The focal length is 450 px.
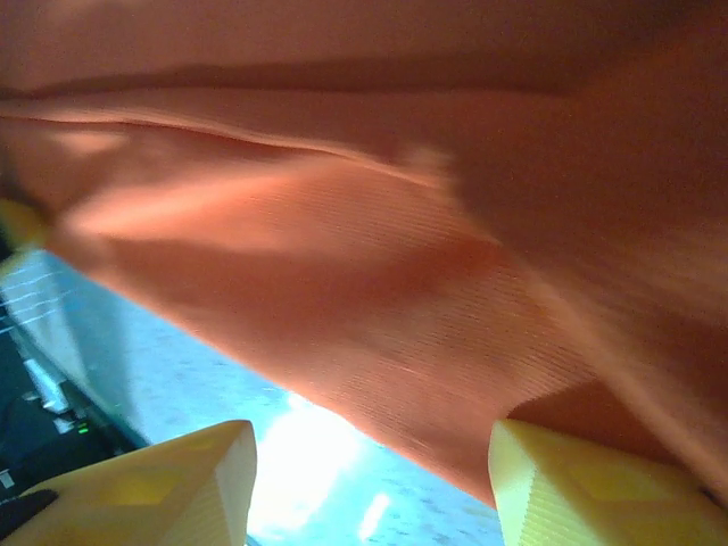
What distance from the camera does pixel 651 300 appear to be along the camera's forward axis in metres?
0.066

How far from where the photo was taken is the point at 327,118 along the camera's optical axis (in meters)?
0.094

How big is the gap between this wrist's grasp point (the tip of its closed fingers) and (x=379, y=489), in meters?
0.068

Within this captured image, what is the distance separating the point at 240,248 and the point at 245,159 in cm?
3.8

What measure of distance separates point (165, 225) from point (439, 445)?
0.412ft

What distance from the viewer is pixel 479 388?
10.2 centimetres

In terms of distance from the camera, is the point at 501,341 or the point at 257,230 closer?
the point at 501,341

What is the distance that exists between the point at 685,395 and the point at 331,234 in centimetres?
8.0

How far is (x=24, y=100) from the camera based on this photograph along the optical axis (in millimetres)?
215

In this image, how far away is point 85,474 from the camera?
0.069 meters

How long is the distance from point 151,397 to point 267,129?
0.246 m

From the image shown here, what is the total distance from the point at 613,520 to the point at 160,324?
0.214 metres

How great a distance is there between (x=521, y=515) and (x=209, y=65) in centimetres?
13.0

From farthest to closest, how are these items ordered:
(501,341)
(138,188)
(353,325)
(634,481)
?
(138,188) → (353,325) → (501,341) → (634,481)

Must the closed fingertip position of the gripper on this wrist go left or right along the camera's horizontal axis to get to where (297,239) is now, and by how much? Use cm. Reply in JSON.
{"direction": "left", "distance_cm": 2.0}

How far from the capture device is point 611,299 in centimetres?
6.9

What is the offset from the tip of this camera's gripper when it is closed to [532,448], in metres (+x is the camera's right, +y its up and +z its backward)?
(0.027, 0.005, 0.017)

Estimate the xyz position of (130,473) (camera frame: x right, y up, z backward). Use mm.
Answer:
(-38, -32, -71)

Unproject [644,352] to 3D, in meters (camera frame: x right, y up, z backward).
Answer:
(0.044, -0.012, -0.069)

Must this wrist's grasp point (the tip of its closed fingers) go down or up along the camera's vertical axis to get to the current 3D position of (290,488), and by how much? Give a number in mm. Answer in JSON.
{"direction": "down", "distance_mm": 60}

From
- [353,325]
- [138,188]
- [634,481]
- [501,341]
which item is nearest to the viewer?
[634,481]

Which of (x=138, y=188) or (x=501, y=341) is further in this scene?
(x=138, y=188)

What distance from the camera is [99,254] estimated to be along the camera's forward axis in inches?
8.64

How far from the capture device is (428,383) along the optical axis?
0.365ft

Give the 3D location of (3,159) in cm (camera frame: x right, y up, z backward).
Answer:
(-20.5, 6.7, -25.0)

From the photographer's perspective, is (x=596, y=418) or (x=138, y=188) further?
(x=138, y=188)

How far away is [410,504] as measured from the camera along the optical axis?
0.142 metres
